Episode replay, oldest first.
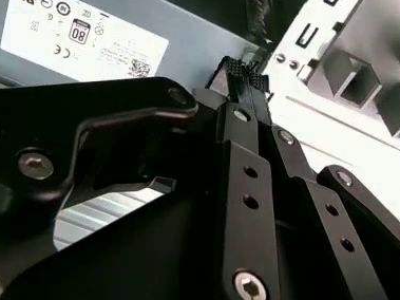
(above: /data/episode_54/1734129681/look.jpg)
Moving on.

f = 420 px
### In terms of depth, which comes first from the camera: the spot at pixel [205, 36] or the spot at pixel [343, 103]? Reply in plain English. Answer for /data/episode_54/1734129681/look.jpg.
I'd say the spot at pixel [205, 36].

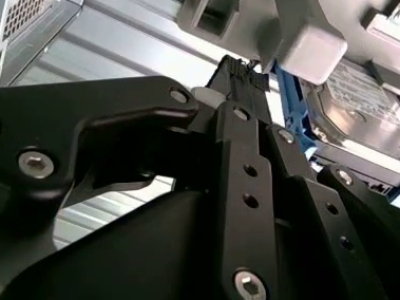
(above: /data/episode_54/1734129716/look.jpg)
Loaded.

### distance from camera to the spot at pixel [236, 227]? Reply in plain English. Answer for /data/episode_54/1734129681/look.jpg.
That's 76 mm.

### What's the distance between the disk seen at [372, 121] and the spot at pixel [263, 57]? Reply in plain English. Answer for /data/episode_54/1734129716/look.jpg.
My estimate is 111 mm.

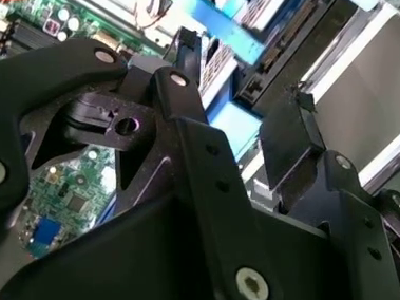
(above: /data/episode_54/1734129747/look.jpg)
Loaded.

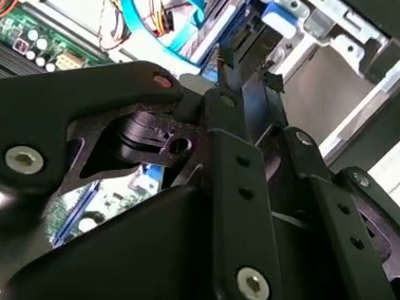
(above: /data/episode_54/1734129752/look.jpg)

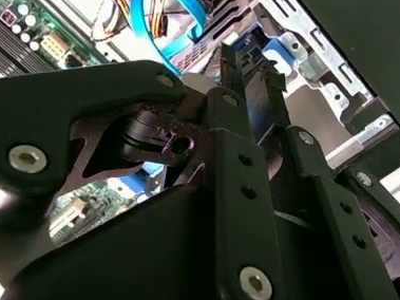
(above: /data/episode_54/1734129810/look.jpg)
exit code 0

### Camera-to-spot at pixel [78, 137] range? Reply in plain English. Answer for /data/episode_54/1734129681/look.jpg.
Roughly 83 mm from the viewpoint.

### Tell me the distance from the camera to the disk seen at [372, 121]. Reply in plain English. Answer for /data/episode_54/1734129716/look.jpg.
Somewhere near 276 mm.

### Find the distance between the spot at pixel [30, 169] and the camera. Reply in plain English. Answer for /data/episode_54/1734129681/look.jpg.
Depth: 71 mm.

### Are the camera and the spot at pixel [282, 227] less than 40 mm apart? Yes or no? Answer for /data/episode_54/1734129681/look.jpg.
No.

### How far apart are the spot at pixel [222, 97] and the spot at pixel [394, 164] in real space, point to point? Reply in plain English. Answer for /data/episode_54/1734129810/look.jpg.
approx 133 mm

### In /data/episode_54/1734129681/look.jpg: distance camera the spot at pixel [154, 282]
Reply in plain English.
Roughly 69 mm.

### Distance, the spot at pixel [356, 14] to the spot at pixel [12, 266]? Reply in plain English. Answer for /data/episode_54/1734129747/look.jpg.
My estimate is 159 mm.

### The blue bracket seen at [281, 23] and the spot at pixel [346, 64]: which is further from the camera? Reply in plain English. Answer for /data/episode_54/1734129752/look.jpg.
the spot at pixel [346, 64]

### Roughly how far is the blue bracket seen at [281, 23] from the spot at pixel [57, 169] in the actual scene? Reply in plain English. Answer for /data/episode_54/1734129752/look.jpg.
I get 147 mm.

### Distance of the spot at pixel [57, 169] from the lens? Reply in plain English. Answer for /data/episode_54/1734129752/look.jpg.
Looks like 72 mm.

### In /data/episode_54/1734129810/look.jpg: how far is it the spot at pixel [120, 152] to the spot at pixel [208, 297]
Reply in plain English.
Around 52 mm, point to point.

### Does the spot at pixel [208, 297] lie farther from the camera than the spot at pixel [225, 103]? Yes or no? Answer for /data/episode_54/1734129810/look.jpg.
No.

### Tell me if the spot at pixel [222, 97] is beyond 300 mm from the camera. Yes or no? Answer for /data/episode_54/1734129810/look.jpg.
No.

